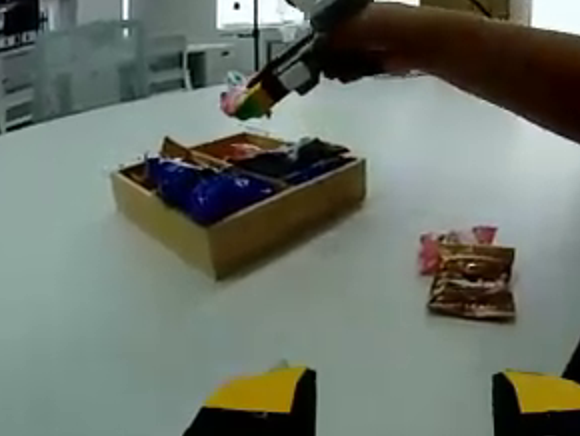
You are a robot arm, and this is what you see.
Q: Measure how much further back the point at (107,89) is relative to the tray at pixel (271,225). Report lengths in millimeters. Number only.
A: 929
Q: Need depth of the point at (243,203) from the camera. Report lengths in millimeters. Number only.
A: 346
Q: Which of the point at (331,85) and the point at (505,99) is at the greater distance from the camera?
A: point at (331,85)
